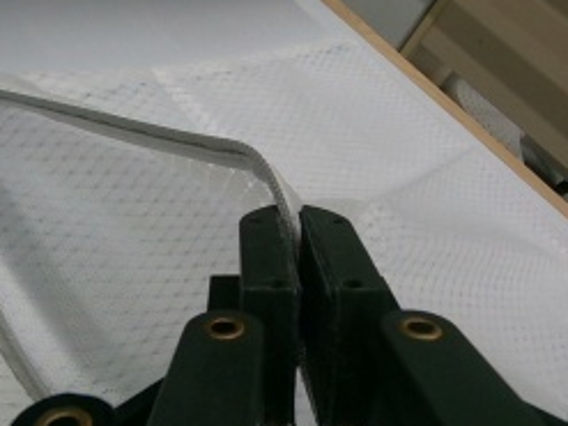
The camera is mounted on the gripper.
**Question:** Does point (132, 364) or point (162, 58) sit farther from the camera? Answer in a sentence.
**Answer:** Point (162, 58) is more distant.

**Question:** Compute the depth of point (120, 261) in camera coordinates. Give it in inches. Answer in a sentence.
**Answer:** The depth is 6.9 in.

**Question:** If I'm looking through this camera, how far away is point (31, 56) (inches)? Tell me briefly.
**Answer:** Close to 8.7 in.

**Question:** Hey, which is nearer the camera, point (79, 185) or point (419, 236)? Answer in a sentence.
**Answer:** Point (79, 185) is nearer.

**Question:** How long would a straight line from point (79, 185) to point (31, 56) be (inches)? Tell me briefly.
**Answer:** Around 3.2 in, point to point.

